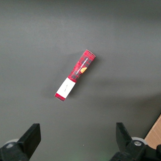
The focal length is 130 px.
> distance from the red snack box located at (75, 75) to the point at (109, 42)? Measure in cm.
19.6 cm.
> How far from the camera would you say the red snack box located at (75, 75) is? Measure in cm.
47.8 cm.
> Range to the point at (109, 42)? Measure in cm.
52.2 cm.
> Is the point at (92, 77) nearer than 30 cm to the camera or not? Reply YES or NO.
NO.
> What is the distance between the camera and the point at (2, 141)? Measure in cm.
66.9 cm.
